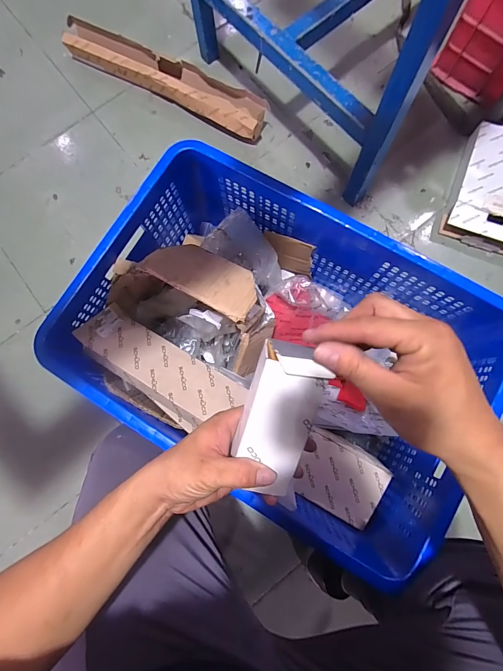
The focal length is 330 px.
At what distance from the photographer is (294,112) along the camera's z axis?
890mm

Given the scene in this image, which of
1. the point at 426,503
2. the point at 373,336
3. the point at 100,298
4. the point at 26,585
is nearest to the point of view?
the point at 373,336

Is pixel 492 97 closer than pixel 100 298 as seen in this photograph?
No

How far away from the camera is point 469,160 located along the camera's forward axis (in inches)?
31.38

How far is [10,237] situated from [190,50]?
72.4cm

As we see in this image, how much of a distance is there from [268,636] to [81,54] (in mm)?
1346

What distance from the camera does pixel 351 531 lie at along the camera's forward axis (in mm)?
523

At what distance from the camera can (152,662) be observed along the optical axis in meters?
0.351

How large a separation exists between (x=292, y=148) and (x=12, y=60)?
2.802ft

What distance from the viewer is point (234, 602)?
0.408 metres

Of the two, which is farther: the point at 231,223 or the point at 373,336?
the point at 231,223

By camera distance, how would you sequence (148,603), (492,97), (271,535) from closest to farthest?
(148,603)
(271,535)
(492,97)

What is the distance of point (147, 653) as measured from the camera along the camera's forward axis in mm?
354

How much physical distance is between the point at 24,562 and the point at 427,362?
0.398 meters

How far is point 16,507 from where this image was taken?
74.4 centimetres

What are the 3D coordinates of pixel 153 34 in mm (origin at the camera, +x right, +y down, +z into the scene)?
(-290, -885, 967)

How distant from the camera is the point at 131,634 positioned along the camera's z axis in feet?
1.179

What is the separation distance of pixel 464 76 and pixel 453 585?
111.2 cm

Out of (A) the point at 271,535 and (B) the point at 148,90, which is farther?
(B) the point at 148,90

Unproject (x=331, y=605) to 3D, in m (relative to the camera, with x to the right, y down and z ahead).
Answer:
(0.160, 0.543, 0.661)

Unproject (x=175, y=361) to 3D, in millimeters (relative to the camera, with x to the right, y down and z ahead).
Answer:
(-117, 39, 506)

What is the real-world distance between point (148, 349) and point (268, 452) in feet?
0.948

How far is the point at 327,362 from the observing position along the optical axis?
9.53 inches
